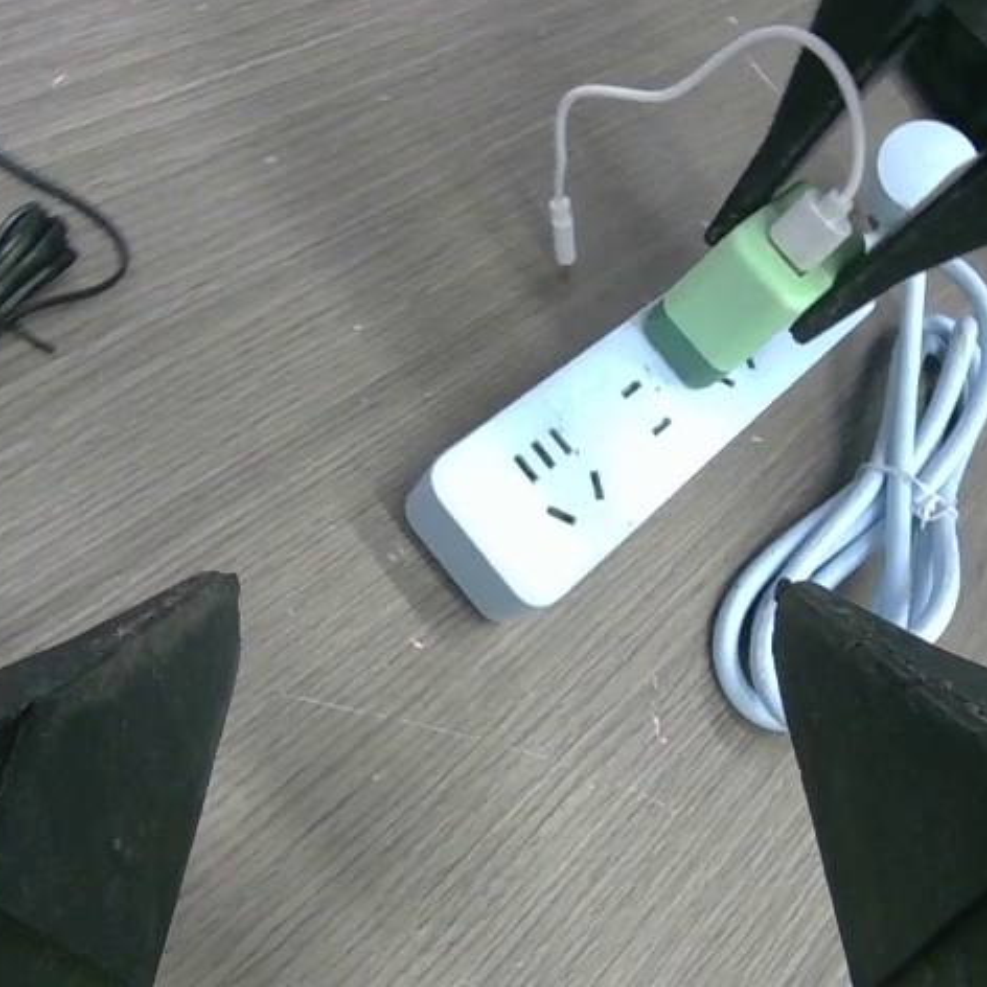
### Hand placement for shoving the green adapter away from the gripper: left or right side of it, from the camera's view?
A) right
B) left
B)

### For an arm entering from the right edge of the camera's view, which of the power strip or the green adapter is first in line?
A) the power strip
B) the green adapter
B)

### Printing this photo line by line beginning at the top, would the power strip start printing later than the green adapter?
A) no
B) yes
B)

